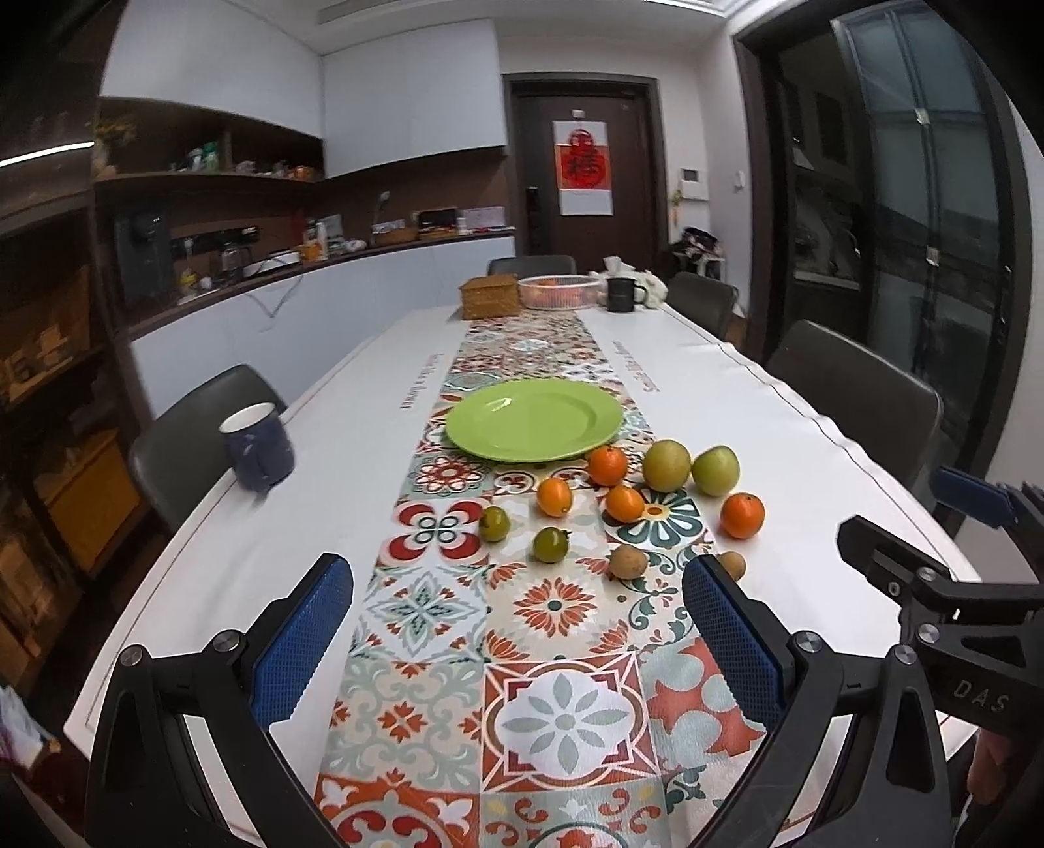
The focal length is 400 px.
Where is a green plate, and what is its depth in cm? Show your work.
Position in the image: (516, 419)
Endpoints: (446, 423), (623, 417)
Apparent span = sqrt((623 - 446)^2 + (423 - 417)^2) = 177 px
True span ≈ 21.8 cm
Depth = focal length * true span / apparent span = 400 * 21.8 / 177 = 49.3 cm
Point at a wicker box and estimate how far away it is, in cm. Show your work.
Position in the image: (483, 295)
Endpoints: (461, 299), (518, 294)
Apparent span = sqrt((518 - 461)^2 + (299 - 294)^2) = 57 px
True span ≈ 16.0 cm
Depth = focal length * true span / apparent span = 400 * 16.0 / 57 = 112.3 cm
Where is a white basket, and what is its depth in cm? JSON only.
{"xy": [571, 289], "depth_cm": 110.0}
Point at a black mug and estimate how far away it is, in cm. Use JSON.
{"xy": [621, 295], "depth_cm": 104.1}
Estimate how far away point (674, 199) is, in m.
2.04
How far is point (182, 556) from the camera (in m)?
0.32
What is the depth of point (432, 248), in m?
1.98
